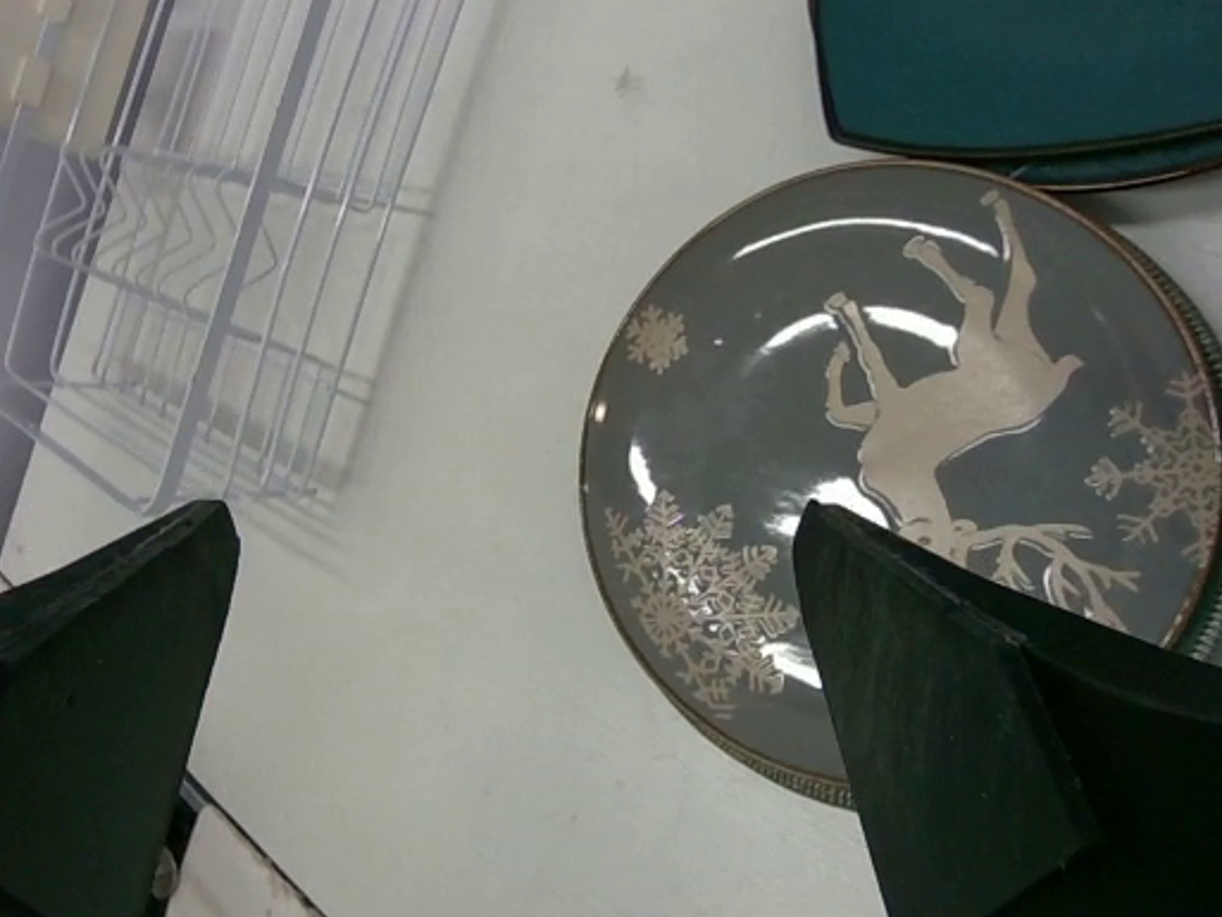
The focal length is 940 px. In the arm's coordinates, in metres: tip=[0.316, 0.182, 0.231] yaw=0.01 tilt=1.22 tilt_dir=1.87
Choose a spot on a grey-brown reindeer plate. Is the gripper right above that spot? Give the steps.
Grey-brown reindeer plate: pixel (915, 346)
Spot straight below the gripper: (924, 586)
Offset right in the picture ~ 0.011 m
Offset up in the picture ~ 0.080 m
Picture right, in the arm's axes = (cos(yaw), sin(yaw)) = (cos(0.01), sin(0.01)) = (1.000, 0.010)
Picture up, in the arm's axes = (-sin(yaw), cos(yaw)) = (-0.010, 1.000)
Move = offset right * picture right + offset up * picture up = 0.011 * (1.000, 0.010) + 0.080 * (-0.010, 1.000) = (0.010, 0.080) m
Goal = tip + move = (0.316, 0.182) + (0.010, 0.080) = (0.326, 0.262) m
Length of the move = sqrt(0.010**2 + 0.080**2) = 0.081 m
Lined up (within 0.02 m)? 0.081 >= 0.02, so no
